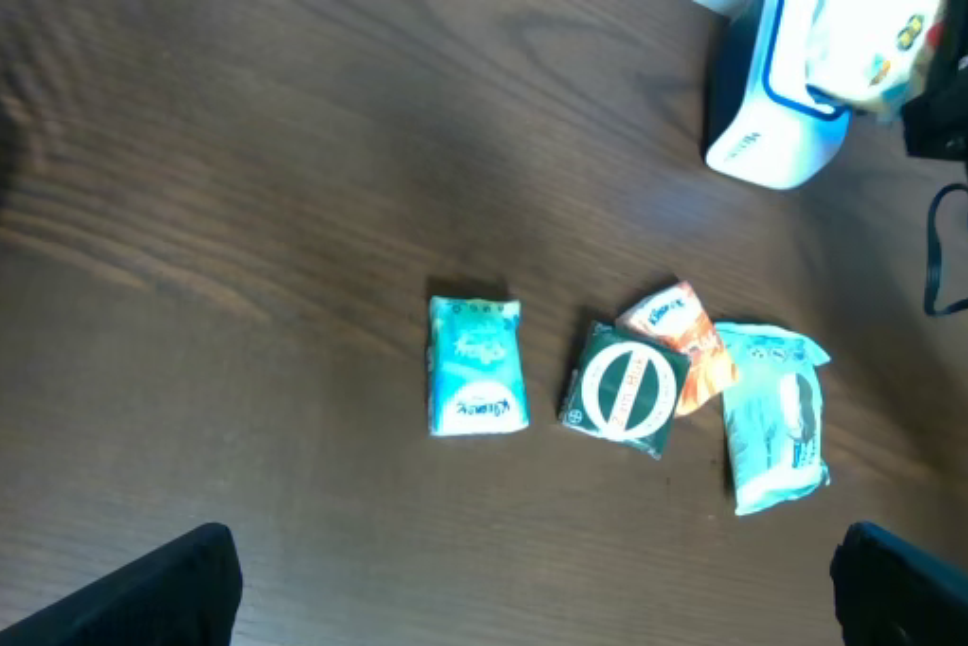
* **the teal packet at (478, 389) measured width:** 49 mm.
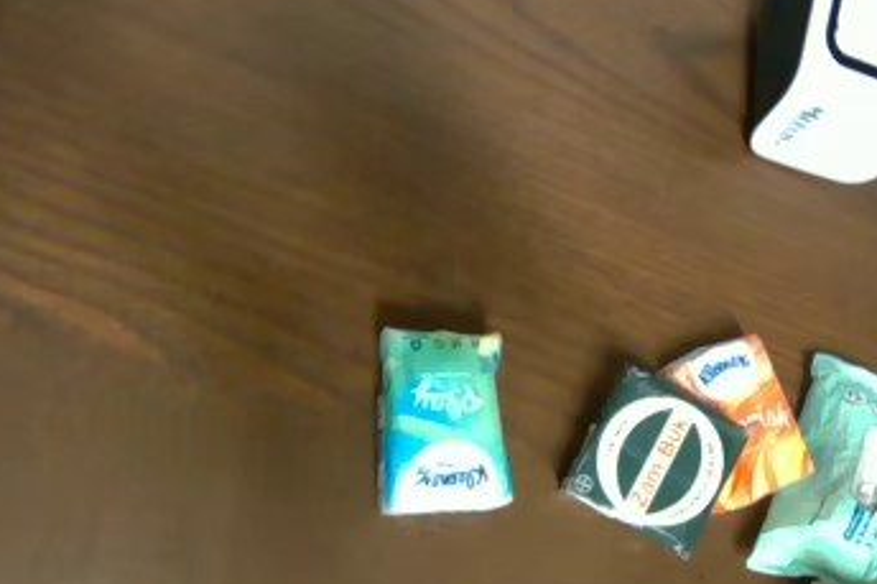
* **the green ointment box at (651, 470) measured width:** 59 mm.
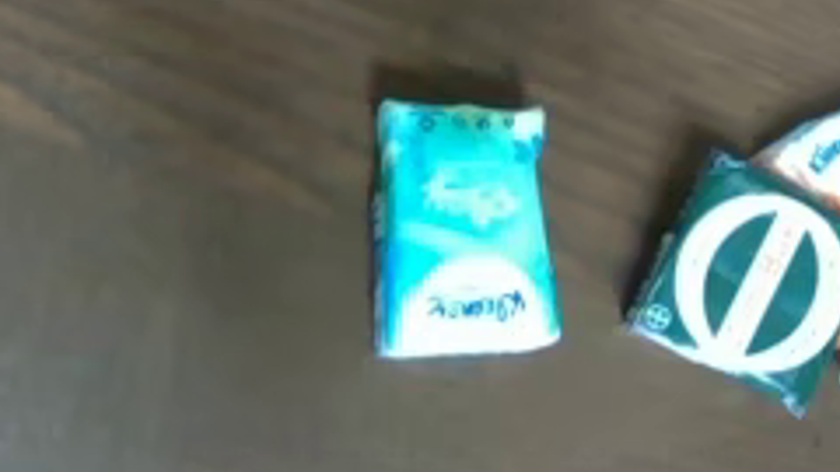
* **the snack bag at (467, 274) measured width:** 49 mm.
